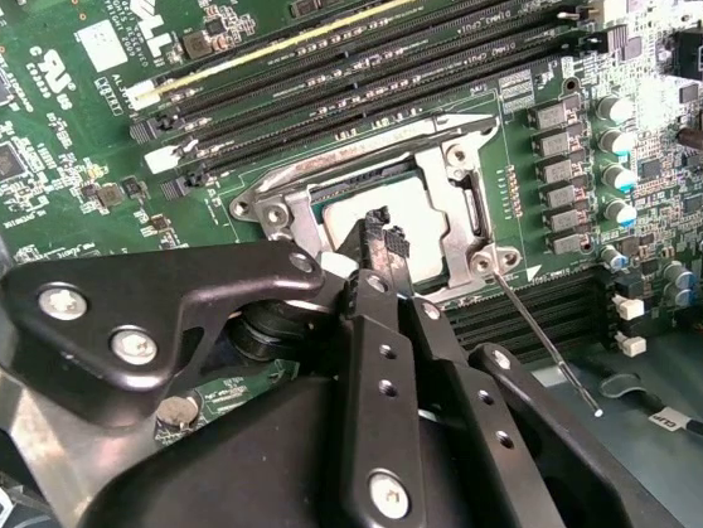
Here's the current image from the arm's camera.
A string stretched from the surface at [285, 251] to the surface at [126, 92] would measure 9.6 centimeters.
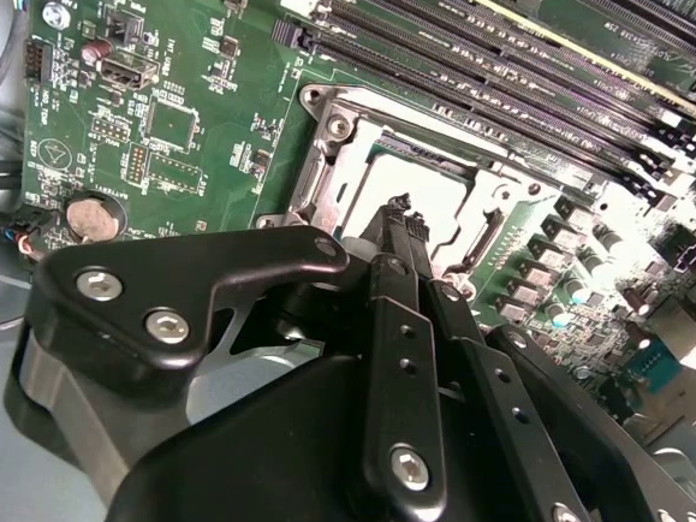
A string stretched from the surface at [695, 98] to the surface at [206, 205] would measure 18.9 centimeters.
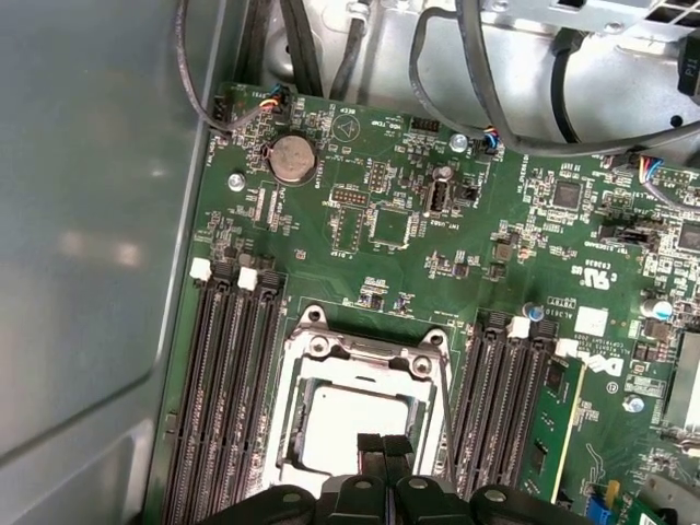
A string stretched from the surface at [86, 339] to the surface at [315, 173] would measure 11.1 centimeters.
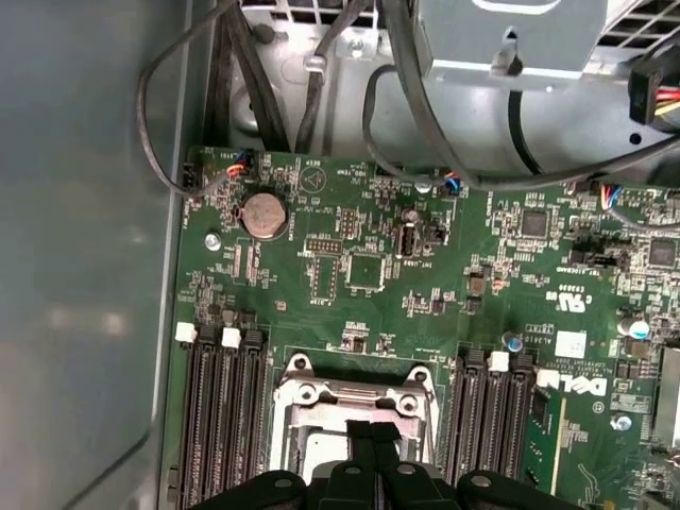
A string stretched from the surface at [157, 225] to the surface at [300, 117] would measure 8.7 centimeters.
